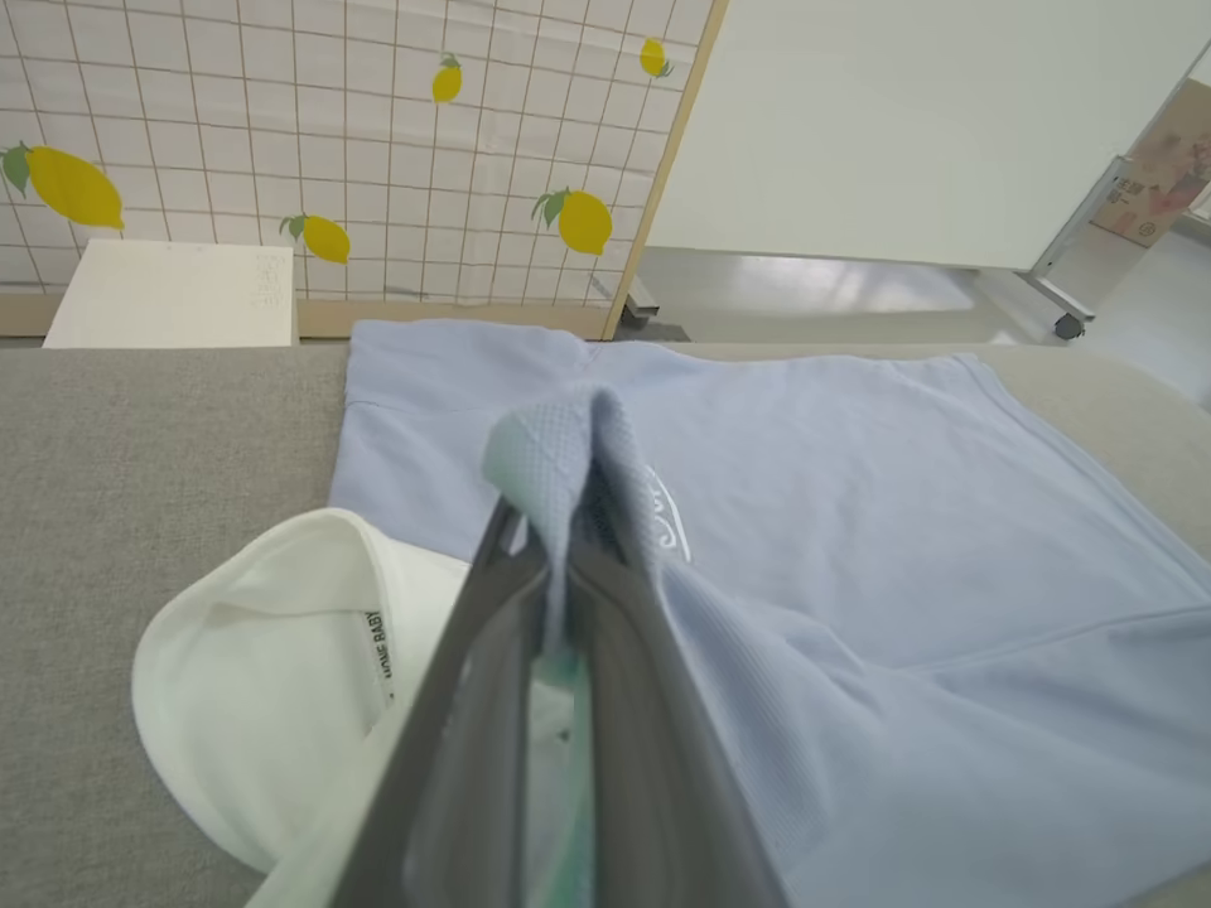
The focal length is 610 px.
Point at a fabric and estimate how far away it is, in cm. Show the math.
Position in the image: (278, 653)
Endpoints: (192, 586), (372, 727)
Span in pixels = √((372 − 192)² + (727 − 586)²) = 229 px
True span ≈ 6.5 cm
Distance = focal length × true span / span in pixels = 610 × 6.5 / 229 = 17.3 cm
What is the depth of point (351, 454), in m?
0.252
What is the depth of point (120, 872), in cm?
14.5
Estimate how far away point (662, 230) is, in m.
1.065
